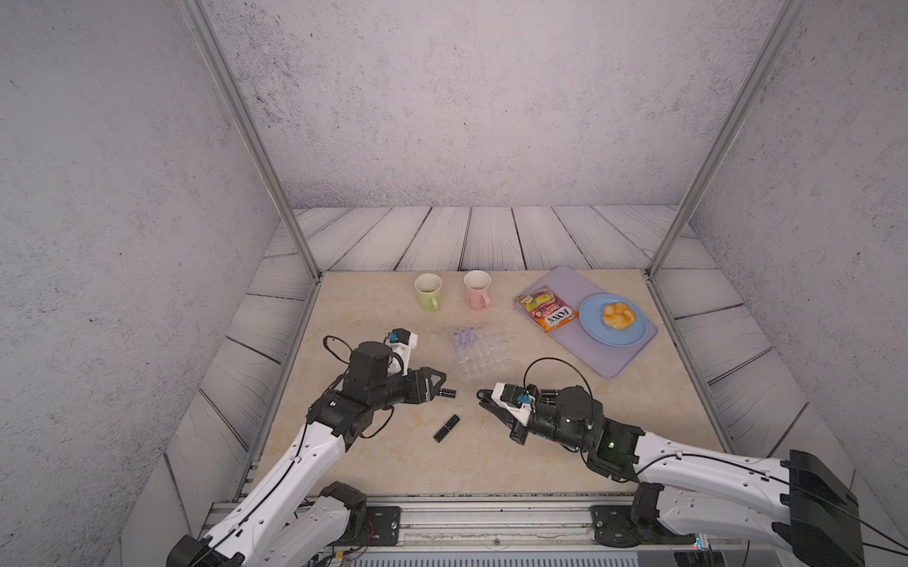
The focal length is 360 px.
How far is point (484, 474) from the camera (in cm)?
81.9
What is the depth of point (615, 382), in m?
0.972
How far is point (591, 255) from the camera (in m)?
1.227
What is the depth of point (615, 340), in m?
1.027
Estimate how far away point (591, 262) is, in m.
1.249
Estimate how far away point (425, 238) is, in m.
1.166
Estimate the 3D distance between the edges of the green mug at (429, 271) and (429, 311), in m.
0.125
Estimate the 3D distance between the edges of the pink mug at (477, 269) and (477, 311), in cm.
12.8
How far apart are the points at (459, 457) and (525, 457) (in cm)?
15.4
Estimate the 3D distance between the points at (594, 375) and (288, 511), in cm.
77.8
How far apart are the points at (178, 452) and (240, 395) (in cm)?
19.3
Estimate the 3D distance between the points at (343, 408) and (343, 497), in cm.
21.6
